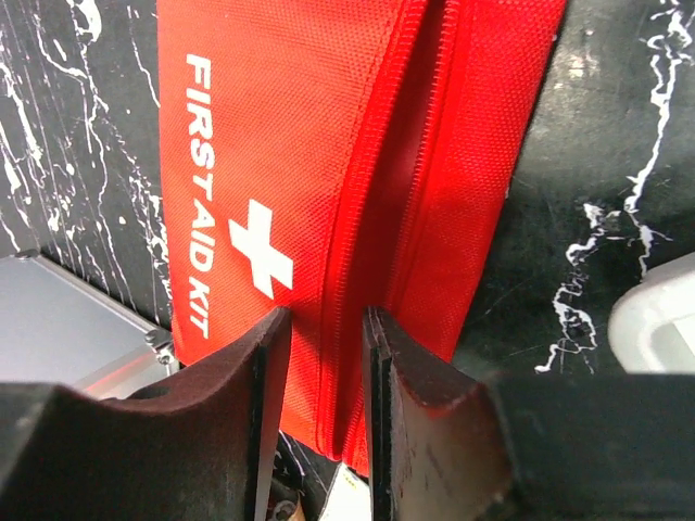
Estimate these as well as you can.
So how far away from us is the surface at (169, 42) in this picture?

Roughly 0.146 meters.

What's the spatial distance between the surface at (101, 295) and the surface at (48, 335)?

Roughly 0.042 meters.

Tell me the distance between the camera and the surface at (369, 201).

Roughly 0.116 meters.

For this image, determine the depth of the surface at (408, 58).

Roughly 0.101 meters.

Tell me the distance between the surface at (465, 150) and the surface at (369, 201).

Roughly 0.029 meters.

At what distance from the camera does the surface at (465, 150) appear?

Roughly 0.113 meters.

